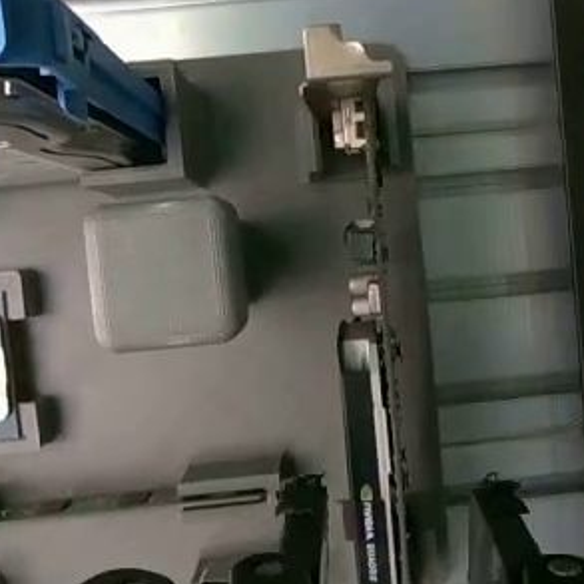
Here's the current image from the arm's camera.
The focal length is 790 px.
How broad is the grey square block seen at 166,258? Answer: 29 millimetres
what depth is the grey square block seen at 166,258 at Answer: 150 millimetres
